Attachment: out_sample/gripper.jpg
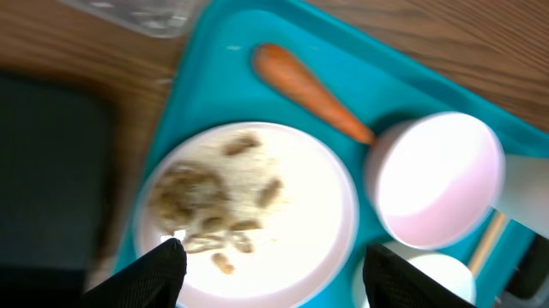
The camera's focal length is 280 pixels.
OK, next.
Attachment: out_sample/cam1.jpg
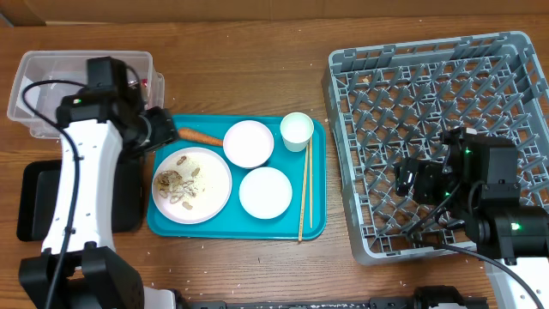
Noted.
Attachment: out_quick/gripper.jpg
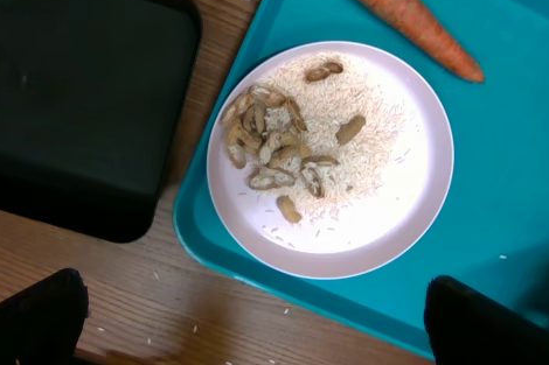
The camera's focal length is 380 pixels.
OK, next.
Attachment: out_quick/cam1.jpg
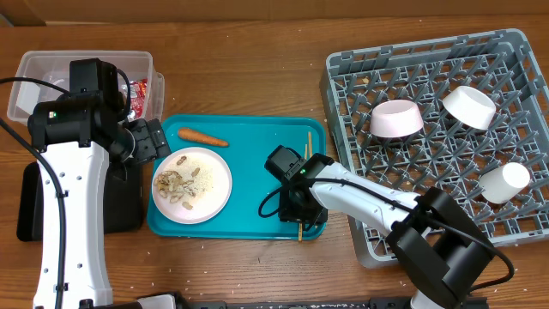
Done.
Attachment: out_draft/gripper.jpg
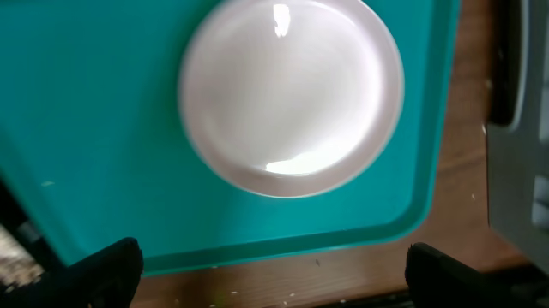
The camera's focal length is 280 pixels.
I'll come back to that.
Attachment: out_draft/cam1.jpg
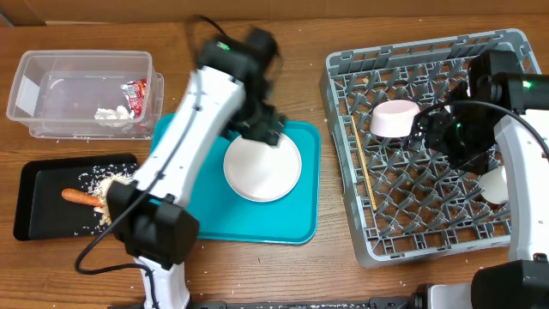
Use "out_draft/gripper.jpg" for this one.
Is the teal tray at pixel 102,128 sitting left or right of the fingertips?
Left.
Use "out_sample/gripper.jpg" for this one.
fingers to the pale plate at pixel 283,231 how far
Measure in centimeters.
16.5 cm.
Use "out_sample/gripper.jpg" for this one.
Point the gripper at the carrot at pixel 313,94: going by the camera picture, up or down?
Up.
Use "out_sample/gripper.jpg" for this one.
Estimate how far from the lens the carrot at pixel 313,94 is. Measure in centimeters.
21.4 cm.
